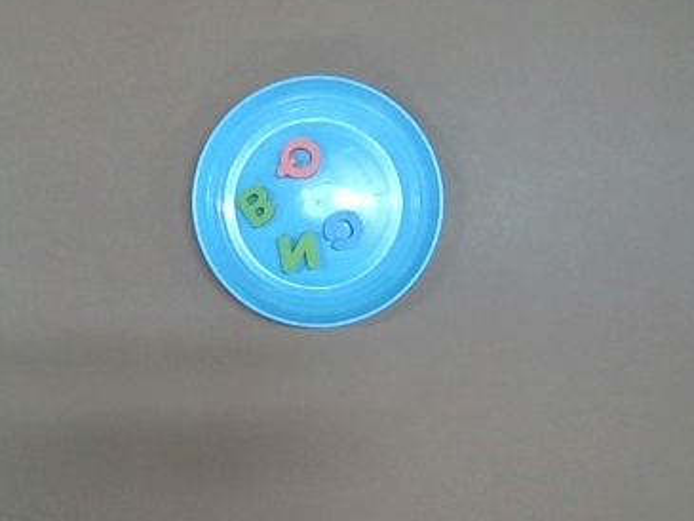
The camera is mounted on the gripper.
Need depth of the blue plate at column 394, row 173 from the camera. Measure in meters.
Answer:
It's about 0.597 m away.
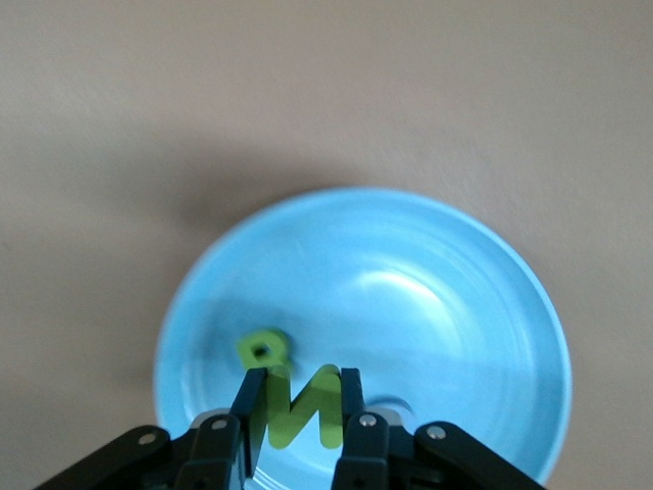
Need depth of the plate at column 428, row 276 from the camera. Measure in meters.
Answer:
It's about 0.198 m away.
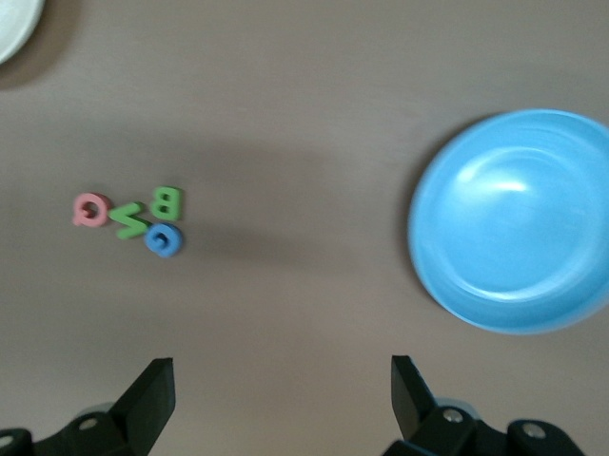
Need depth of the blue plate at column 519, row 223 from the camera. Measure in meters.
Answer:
It's about 0.335 m away.
